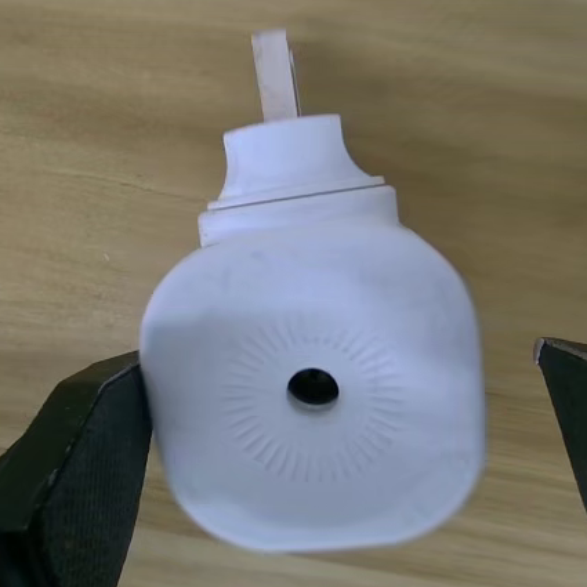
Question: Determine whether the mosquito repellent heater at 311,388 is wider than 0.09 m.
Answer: No.

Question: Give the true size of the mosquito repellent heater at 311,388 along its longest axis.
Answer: Estimated 0.090 m.

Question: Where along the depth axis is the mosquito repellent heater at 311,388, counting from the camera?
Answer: That's 0.090 m.

